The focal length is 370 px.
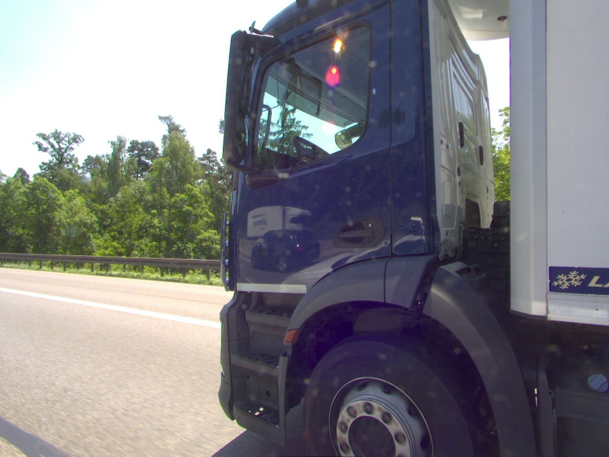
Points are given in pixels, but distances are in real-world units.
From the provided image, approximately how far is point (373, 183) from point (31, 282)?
50.8 ft

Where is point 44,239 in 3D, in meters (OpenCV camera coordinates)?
(-35.91, 1.52, 53.17)

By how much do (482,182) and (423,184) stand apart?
63cm

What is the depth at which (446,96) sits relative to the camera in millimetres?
1719

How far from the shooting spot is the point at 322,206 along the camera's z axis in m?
2.15

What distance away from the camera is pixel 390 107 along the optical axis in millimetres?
1917

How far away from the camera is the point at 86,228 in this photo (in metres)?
35.3

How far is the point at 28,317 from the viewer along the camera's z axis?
23.9ft

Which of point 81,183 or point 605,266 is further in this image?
point 81,183

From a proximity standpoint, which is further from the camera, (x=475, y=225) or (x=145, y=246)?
(x=145, y=246)

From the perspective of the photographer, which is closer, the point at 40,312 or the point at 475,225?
the point at 475,225

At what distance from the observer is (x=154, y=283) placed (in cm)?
1296

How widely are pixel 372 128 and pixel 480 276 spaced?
3.41ft

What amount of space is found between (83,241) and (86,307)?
34171mm

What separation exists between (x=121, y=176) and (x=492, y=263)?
184 feet

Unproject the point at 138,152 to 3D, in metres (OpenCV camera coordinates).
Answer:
(-28.64, -12.60, 66.17)

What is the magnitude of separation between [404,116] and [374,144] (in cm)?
39

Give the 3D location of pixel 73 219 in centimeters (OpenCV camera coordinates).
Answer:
(-2134, -74, 3554)

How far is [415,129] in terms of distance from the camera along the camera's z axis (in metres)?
1.89

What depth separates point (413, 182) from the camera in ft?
5.93

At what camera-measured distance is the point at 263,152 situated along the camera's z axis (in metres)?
2.26

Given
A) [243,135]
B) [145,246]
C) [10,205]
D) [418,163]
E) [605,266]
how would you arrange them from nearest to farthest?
[605,266], [418,163], [243,135], [145,246], [10,205]

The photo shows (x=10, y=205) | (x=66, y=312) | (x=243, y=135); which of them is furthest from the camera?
(x=10, y=205)
